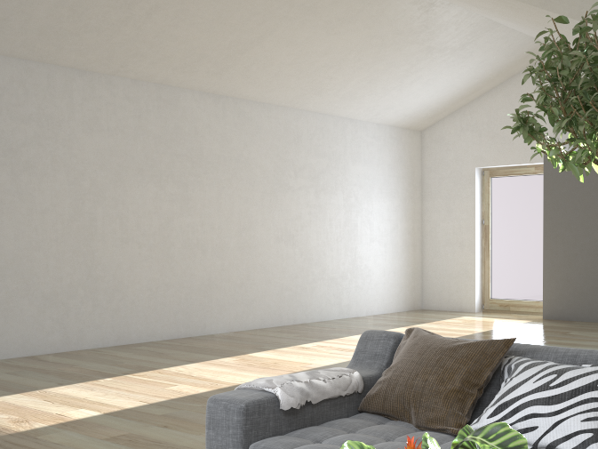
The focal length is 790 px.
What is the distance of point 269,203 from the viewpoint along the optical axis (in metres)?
9.97

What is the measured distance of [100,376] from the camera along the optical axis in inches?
256

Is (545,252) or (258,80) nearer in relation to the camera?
(258,80)

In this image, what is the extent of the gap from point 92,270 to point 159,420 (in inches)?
146

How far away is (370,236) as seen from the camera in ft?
37.1

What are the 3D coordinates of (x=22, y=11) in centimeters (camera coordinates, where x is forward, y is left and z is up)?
(717, 230, 178)

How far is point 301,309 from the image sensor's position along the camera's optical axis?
10315 mm

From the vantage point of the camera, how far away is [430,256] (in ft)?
39.6

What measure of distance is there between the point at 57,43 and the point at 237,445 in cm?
597

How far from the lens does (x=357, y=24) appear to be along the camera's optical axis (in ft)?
28.5

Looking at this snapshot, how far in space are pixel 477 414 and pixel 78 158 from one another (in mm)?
6249

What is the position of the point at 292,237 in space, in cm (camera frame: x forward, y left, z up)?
(1023, 7, -17)

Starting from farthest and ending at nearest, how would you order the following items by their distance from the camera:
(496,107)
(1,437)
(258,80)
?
(496,107) → (258,80) → (1,437)

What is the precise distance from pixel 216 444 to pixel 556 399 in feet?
3.78

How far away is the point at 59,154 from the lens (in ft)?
26.5

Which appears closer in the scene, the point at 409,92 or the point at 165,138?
the point at 165,138

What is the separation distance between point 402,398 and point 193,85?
684cm

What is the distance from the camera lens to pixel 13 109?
7.76m

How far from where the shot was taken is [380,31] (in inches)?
353

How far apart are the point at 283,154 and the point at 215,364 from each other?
387cm

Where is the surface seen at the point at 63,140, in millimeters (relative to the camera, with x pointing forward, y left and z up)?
(8092, 2254, 802)

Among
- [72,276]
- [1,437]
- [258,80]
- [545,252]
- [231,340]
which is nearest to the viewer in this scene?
[1,437]

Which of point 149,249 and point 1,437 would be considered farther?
point 149,249
